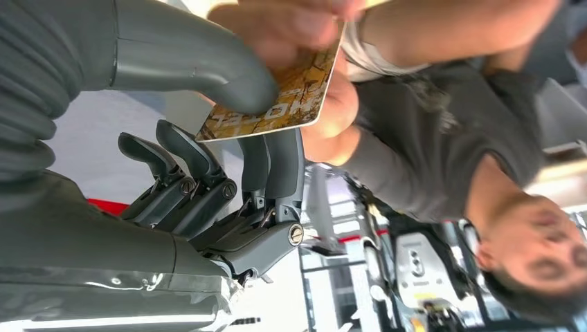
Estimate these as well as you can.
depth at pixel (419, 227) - 38 in.
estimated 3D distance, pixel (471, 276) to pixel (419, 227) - 7 in.
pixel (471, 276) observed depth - 34 in.
